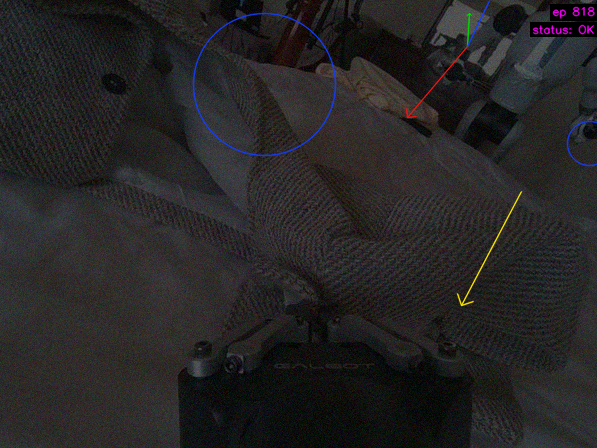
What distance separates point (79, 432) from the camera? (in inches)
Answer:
Around 7.3 in
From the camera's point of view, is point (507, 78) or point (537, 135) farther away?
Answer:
Point (537, 135)
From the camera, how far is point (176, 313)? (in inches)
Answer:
Around 10.5 in
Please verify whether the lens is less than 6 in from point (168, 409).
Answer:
No
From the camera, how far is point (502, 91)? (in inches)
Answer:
Around 63.2 in
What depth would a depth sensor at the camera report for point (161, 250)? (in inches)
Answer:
Around 12.2 in
